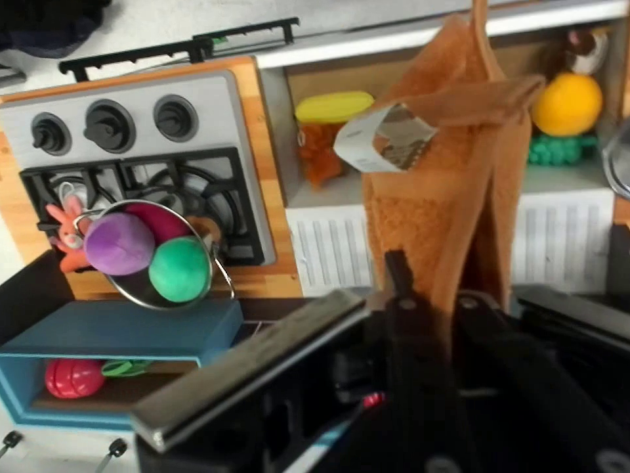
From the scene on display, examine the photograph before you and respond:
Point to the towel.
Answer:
(424, 216)

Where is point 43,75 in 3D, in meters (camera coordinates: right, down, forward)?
(-0.570, -0.338, 1.046)

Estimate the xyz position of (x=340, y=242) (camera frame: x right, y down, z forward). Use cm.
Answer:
(2.8, 0.7, 51.8)

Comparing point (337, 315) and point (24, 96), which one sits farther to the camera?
point (24, 96)

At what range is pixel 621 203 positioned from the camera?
417mm

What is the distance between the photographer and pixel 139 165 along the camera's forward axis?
1.710 ft

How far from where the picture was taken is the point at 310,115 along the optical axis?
516 millimetres

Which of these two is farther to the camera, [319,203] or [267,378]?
[319,203]

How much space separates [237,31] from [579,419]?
54.7 cm

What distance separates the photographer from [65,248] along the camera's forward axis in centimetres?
55.0

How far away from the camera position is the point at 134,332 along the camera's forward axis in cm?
49.0

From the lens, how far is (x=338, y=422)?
11.8cm

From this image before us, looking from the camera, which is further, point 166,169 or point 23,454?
point 23,454

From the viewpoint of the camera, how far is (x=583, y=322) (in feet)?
0.38

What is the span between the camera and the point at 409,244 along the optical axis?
166mm

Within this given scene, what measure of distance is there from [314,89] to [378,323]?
44.0cm

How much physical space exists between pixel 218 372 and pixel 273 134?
419 mm

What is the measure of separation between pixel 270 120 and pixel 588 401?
17.30 inches
